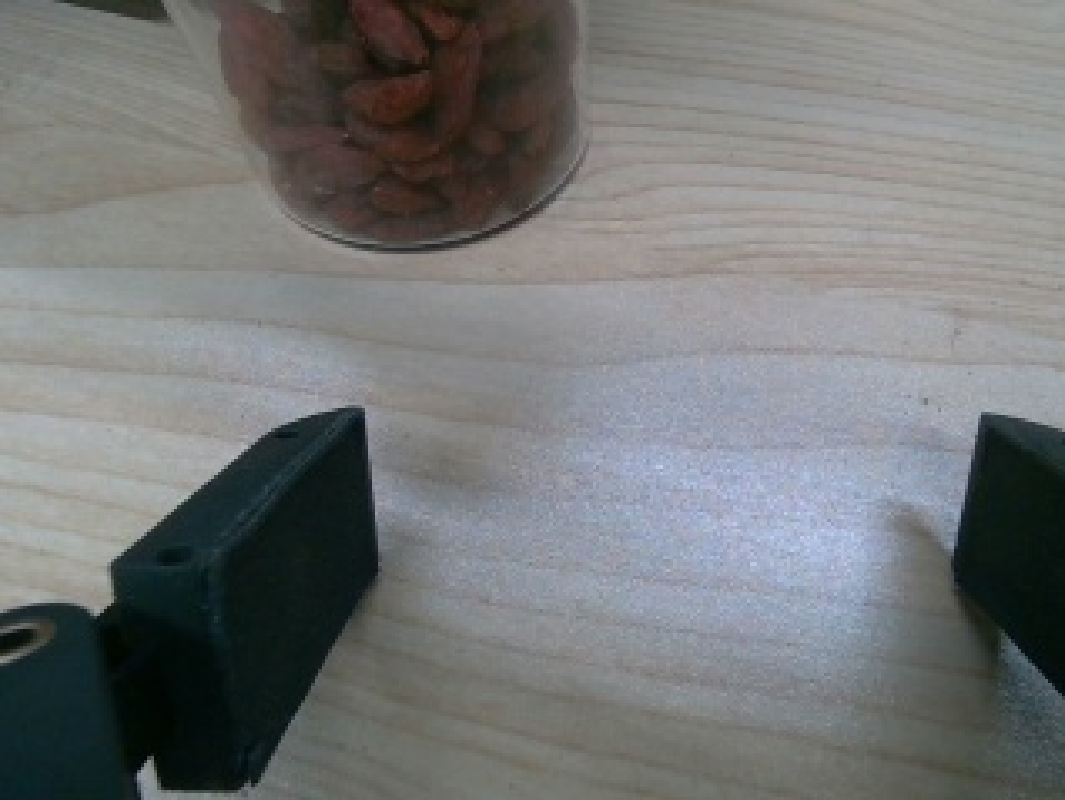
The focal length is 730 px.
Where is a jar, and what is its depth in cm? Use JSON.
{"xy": [403, 98], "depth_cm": 10.2}
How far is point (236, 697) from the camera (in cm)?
6.1
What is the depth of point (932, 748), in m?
0.090
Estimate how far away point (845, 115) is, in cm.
14.4
